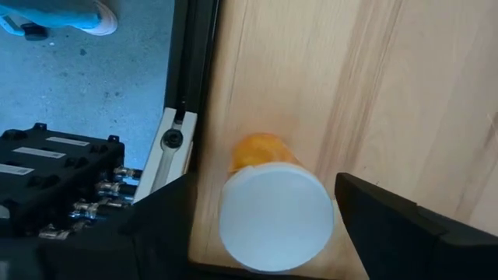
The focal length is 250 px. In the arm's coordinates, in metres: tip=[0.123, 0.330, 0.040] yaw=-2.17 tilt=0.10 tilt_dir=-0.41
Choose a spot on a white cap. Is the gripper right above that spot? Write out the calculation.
White cap: at (277, 209)
Where the gripper would land: (272, 181)
Offset right in the image ≈ 0.000 m
Offset up in the image ≈ -0.004 m
Image right, in the arm's axes = (cos(yaw), sin(yaw)) = (cos(-2.17), sin(-2.17)) = (-0.564, -0.826)
Image up, in the arm's axes = (-sin(yaw), cos(yaw)) = (0.826, -0.564)
Move = offset right · image right + offset up · image up = 0.000 · (-0.564, -0.826) + (-0.004) · (0.826, -0.564) = (-0.003, 0.002) m
Target = tip + move = (0.123, 0.330) + (-0.003, 0.002) = (0.120, 0.332) m
Length of the move = √((-0.003)² + 0.002²) = 0.004 m
Lined up (within 0.02 m)? 0.004 < 0.02, so yes
